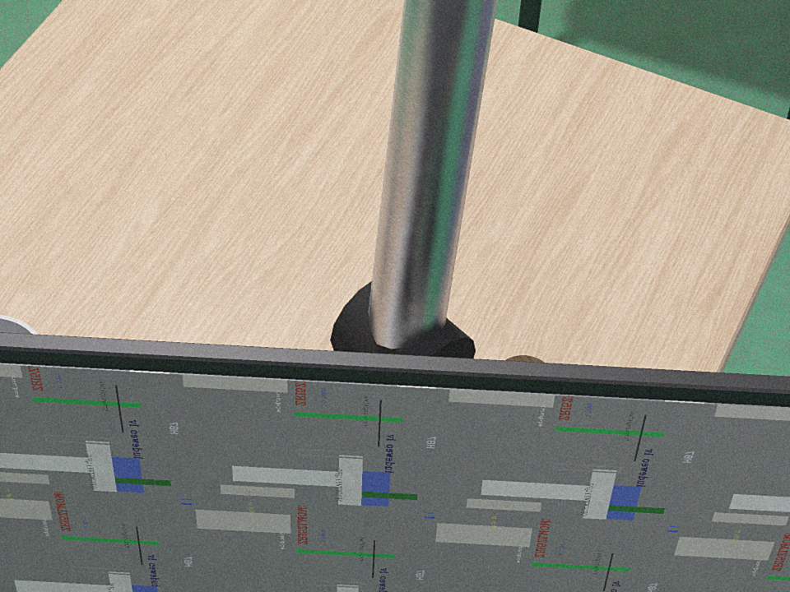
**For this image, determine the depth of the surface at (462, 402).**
The image puts the surface at (462, 402) at a depth of 66.7 cm.

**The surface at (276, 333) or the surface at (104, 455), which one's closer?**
In the comparison between the surface at (104, 455) and the surface at (276, 333), the closer to the camera is the surface at (104, 455).

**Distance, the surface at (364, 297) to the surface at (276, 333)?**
The 3D distance between the surface at (364, 297) and the surface at (276, 333) comes to 23.6 cm.

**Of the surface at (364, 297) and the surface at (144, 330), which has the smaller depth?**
Of the surface at (364, 297) and the surface at (144, 330), the shallower in depth is the surface at (364, 297).

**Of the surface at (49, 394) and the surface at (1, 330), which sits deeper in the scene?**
Looking at the surface at (49, 394) and the surface at (1, 330), the one further back is the surface at (1, 330).

